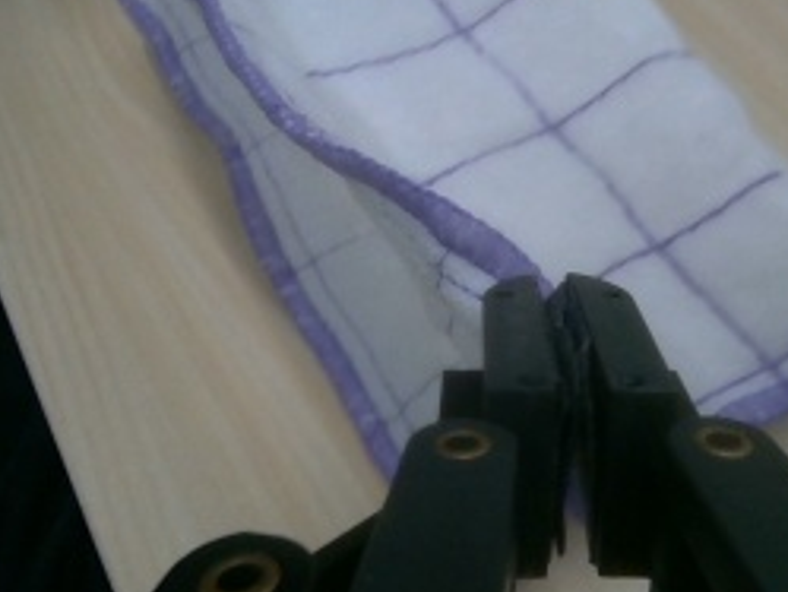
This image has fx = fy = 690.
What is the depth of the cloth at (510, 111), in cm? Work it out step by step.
Actual size ≈ 13.9 cm
Edge pixels: (259, 257), (667, 20)
Size in pixels = √((667 - 259)² + (257 - 20)²) = 472 px
Distance = focal length · actual size / size in pixels = 690 · 13.9 / 472 = 20.3 cm
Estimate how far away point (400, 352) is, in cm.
16.2
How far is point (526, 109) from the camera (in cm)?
19.7
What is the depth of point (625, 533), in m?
0.077
